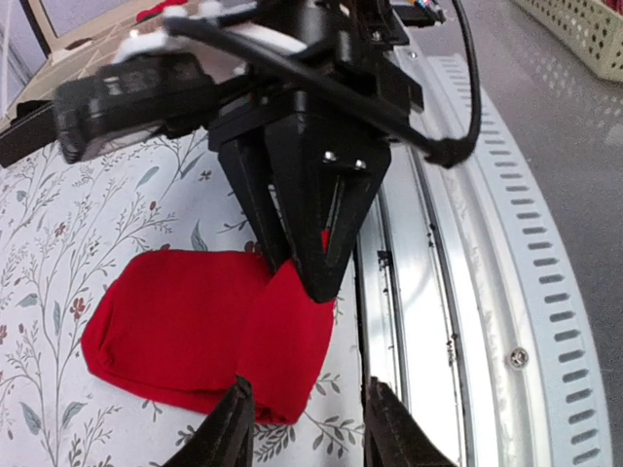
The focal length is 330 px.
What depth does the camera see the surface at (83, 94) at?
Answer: Somewhere near 72 mm.
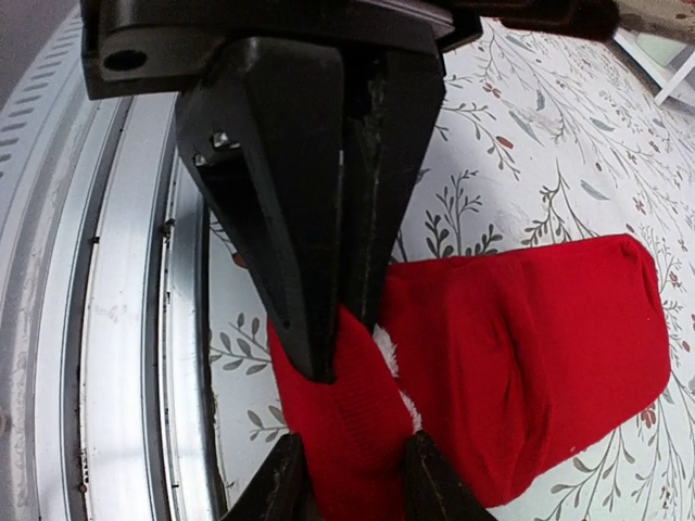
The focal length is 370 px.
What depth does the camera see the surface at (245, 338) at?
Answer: Somewhere near 112 mm.
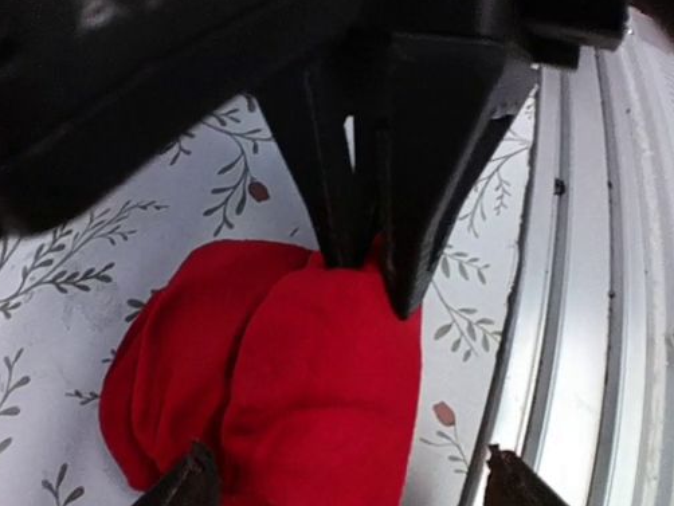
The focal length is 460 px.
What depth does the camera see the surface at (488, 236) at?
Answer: Somewhere near 170 mm.
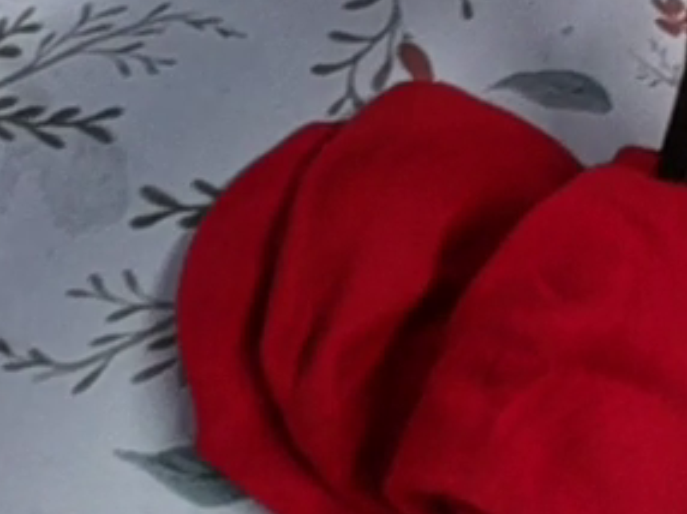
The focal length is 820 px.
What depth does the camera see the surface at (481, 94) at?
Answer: Somewhere near 164 mm.
